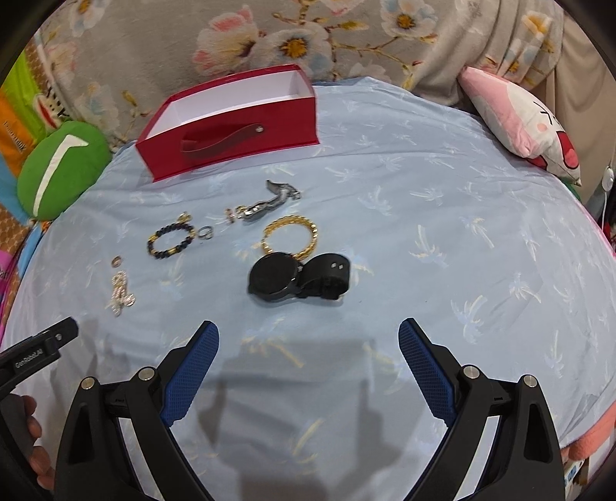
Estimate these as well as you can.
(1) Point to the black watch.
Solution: [297, 279]
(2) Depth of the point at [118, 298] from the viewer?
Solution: It's roughly 20.8 centimetres from the lens.
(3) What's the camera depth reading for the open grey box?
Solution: This photo doesn't show any open grey box.
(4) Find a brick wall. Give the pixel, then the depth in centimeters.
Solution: I don't see the brick wall anywhere in the frame.
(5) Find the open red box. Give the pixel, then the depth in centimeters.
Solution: [231, 123], 32.3 centimetres
